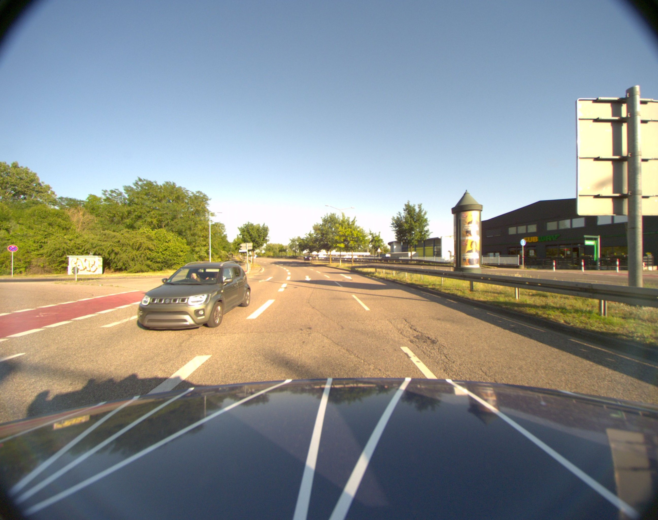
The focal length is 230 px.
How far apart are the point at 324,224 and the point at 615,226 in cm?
3562

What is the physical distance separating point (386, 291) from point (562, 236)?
98.2 ft

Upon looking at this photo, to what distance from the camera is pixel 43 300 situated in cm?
1012

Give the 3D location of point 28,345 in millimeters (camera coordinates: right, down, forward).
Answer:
(-6403, 1751, 4909)

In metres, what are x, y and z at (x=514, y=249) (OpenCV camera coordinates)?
(27.90, -1.90, 34.94)

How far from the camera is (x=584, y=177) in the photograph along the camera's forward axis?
5935 millimetres

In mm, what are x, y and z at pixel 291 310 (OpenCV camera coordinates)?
(-1329, 1633, 7840)

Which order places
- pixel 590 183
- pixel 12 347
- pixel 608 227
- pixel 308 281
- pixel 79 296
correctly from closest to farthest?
pixel 12 347 → pixel 590 183 → pixel 79 296 → pixel 308 281 → pixel 608 227

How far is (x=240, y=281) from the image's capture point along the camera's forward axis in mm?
7808

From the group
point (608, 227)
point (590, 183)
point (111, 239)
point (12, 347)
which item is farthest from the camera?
point (111, 239)

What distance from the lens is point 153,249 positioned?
2860 cm

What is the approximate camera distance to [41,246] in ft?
86.9

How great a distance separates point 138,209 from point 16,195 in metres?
46.4

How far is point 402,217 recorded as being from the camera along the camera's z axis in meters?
38.5

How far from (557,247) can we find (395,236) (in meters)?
20.5

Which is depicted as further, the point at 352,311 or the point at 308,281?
the point at 308,281

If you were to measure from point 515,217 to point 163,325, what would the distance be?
4101 cm

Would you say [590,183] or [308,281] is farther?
[308,281]

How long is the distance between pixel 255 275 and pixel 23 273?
2543cm

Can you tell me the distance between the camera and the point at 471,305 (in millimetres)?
7013

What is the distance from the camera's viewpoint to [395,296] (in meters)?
9.86

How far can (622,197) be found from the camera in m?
5.98

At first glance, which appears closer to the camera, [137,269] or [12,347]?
[12,347]
